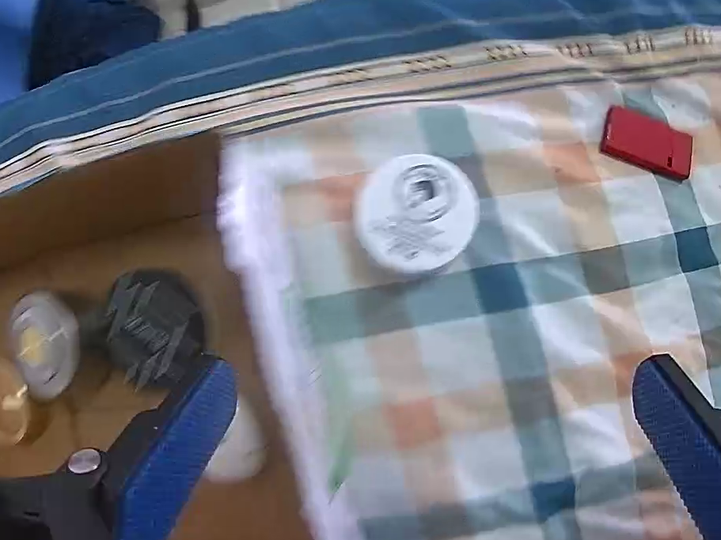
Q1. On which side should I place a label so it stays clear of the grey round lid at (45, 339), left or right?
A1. right

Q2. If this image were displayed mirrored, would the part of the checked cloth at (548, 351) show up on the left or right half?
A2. left

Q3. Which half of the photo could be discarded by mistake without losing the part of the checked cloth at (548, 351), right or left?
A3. left

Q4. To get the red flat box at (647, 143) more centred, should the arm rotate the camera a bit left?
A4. no

